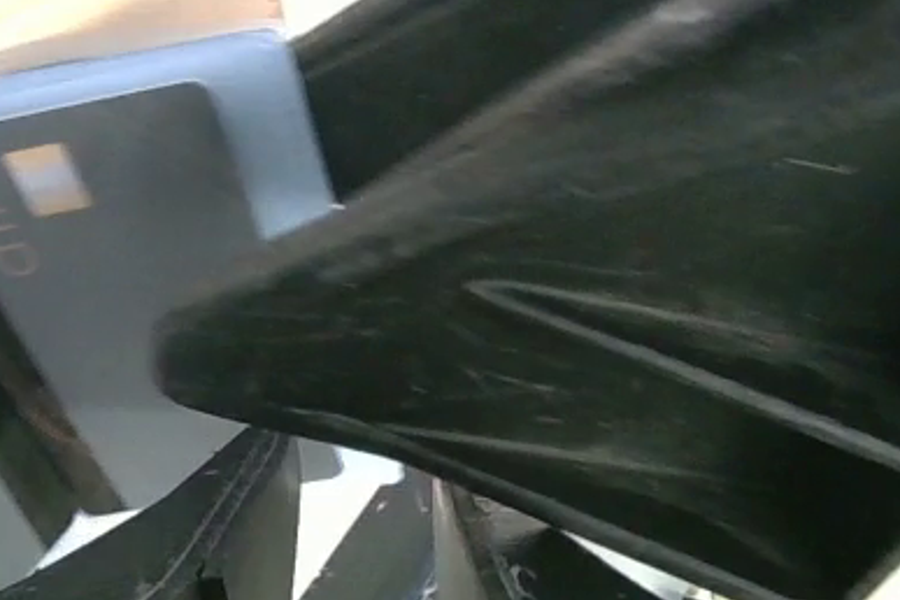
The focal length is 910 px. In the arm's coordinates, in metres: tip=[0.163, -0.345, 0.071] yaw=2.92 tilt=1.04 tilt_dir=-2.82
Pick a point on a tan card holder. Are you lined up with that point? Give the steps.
Tan card holder: pixel (56, 5)
Going straight down, the gripper lands at: (108, 344)
Error right in the image ~ -0.004 m
Error up in the image ~ 0.065 m
Image right, in the arm's axes = (cos(yaw), sin(yaw)) = (cos(2.92), sin(2.92)) = (-0.976, 0.220)
Image up, in the arm's axes = (-sin(yaw), cos(yaw)) = (-0.220, -0.976)
Move = error right * image right + error up * image up = -0.004 * (-0.976, 0.220) + 0.065 * (-0.220, -0.976) = (-0.010, -0.064) m
Target = tip + move = (0.163, -0.345) + (-0.010, -0.064) = (0.153, -0.409) m
Length of the move = sqrt((-0.010)**2 + (-0.064)**2) = 0.065 m
Lined up (within 0.02 m)? 0.065 >= 0.02, so no
